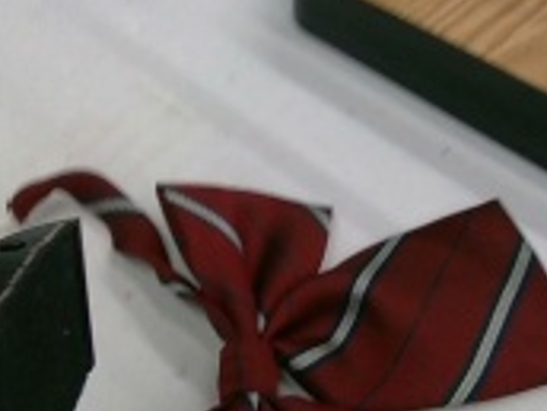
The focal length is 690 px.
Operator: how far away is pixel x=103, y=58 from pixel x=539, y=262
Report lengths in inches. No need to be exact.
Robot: Close to 7 in.
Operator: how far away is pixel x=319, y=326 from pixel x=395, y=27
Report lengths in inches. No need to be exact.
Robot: Close to 4 in.
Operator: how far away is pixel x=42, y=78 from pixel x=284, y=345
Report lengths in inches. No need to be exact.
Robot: Close to 6 in.
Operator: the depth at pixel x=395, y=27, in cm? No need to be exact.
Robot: Close to 25 cm.
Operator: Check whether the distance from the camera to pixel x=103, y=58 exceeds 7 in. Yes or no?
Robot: Yes
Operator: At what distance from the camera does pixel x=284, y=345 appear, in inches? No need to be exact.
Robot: Around 7 in.
